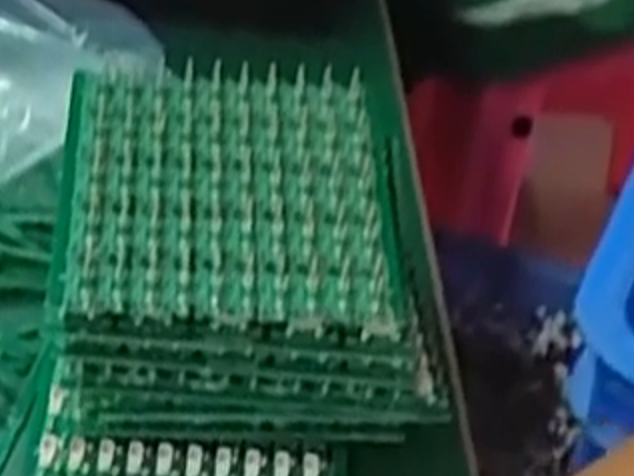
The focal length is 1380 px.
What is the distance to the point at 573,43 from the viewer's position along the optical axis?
1.29 meters

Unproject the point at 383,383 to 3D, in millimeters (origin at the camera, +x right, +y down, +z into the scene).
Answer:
(16, 36, 341)

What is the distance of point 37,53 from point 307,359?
16.3cm

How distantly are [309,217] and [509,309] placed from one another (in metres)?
0.73

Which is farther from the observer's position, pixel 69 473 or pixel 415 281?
pixel 415 281

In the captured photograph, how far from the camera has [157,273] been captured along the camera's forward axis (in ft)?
1.06

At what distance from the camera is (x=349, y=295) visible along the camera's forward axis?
1.068ft

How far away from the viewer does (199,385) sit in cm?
33.9

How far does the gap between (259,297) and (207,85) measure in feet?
0.25

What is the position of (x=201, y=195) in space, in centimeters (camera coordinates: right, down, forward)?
(-2.9, -1.1, 34.6)

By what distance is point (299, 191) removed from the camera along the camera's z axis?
1.158 feet

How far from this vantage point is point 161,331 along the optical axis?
0.32 m

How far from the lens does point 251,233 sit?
338 millimetres

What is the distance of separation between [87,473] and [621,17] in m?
1.01

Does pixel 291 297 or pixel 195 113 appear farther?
pixel 195 113

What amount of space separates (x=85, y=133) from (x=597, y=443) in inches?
9.82

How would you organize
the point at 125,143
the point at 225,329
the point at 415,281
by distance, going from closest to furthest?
1. the point at 225,329
2. the point at 125,143
3. the point at 415,281

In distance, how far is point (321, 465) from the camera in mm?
353

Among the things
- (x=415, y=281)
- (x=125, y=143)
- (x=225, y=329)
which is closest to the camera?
(x=225, y=329)

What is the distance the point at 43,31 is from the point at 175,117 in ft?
0.30

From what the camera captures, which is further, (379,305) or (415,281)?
(415,281)

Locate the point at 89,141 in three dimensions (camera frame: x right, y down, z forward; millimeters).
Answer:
(-59, -25, 356)

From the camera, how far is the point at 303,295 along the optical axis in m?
0.33
